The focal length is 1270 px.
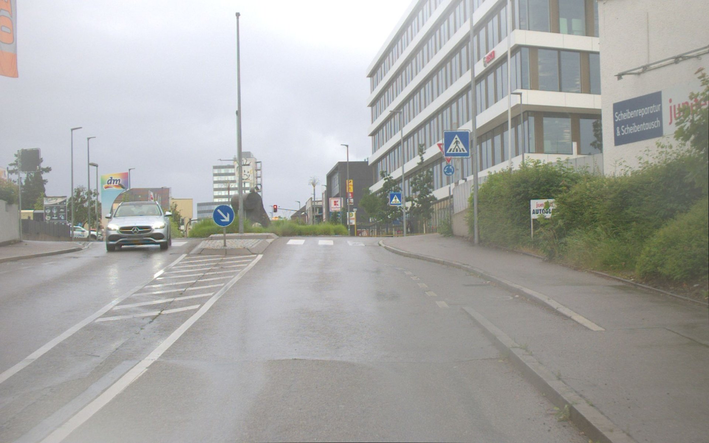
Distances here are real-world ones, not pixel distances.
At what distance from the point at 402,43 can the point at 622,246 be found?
1618cm

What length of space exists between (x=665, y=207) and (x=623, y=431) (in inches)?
554

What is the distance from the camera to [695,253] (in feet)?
55.8

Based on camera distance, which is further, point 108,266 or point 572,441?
point 108,266

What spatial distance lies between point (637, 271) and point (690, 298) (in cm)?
469

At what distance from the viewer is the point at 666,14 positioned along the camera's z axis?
2799 centimetres

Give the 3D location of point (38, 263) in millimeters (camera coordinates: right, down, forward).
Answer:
(-7327, 1076, 29601)

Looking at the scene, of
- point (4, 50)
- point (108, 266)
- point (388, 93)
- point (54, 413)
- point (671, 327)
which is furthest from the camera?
point (4, 50)

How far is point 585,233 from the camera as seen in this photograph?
75.4 ft

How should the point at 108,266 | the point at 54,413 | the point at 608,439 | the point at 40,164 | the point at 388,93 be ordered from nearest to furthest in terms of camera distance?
1. the point at 608,439
2. the point at 54,413
3. the point at 108,266
4. the point at 388,93
5. the point at 40,164

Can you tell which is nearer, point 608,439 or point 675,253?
point 608,439

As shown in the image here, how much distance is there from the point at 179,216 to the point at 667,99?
44.7 ft

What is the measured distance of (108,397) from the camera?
973 centimetres

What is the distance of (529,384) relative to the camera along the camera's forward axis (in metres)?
10.5

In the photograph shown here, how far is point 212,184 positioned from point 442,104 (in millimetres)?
7219

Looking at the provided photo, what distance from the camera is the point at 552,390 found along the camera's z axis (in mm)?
9556

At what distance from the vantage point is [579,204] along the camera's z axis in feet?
83.4

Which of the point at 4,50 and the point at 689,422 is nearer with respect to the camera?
the point at 689,422

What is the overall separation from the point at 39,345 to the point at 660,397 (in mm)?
7086

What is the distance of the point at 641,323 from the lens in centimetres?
1339

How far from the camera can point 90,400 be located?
31.7 feet

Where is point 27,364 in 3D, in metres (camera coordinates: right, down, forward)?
(-3.04, 1.37, 11.86)

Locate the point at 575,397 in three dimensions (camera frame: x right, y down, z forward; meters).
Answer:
(1.60, 1.28, 9.07)
